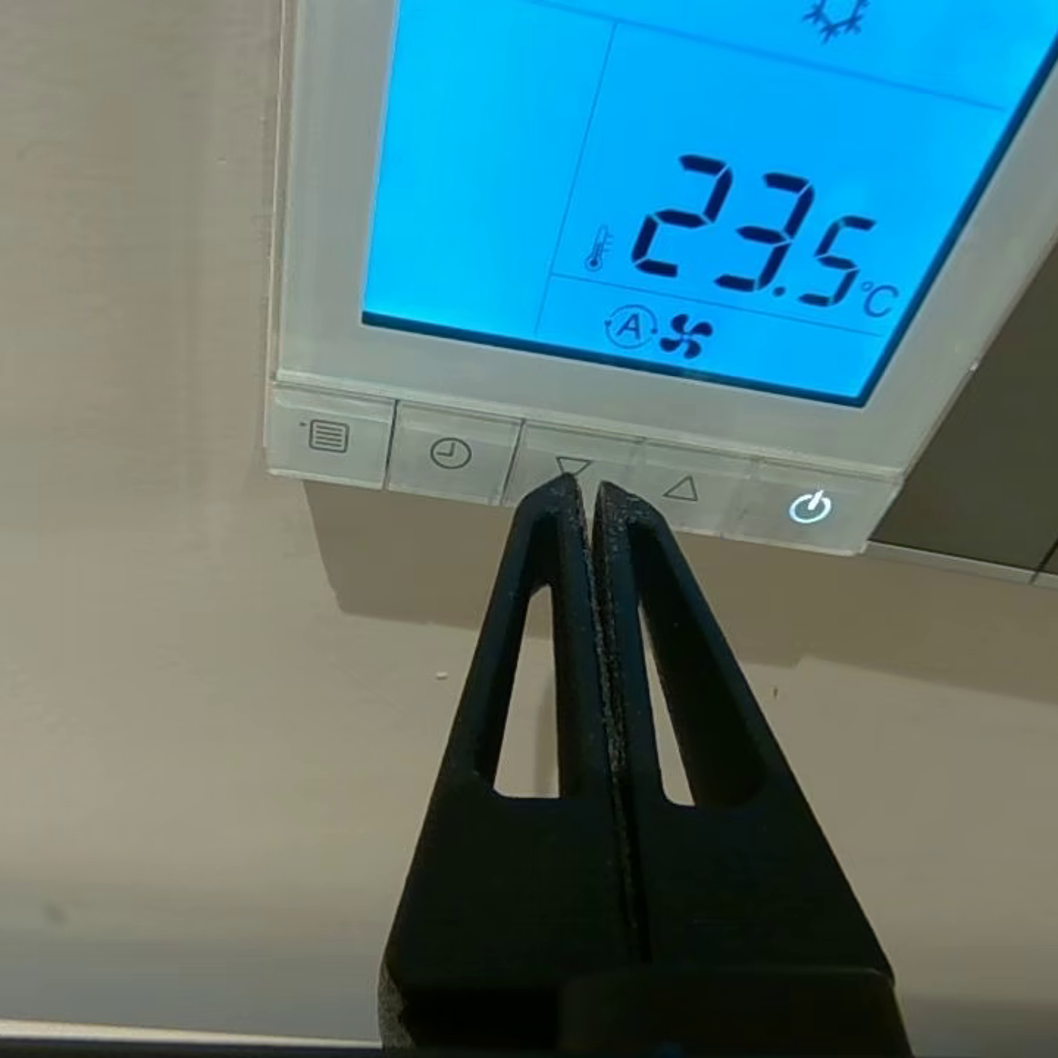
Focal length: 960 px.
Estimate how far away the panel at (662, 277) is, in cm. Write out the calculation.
Real size ≈ 8.7 cm
Opposite edges: (278, 277), (1030, 277)
Size in the image = 1030 − 278 = 752 px
Distance = focal length × real size ÷ size in the image = 960 × 8.7 ÷ 752 = 11.1 cm
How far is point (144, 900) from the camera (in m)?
0.241
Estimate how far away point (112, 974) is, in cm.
26.6
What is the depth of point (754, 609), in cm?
17.1
